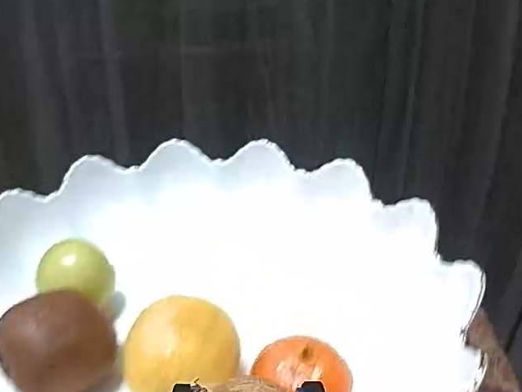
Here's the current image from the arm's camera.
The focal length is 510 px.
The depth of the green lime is 0.267 m.
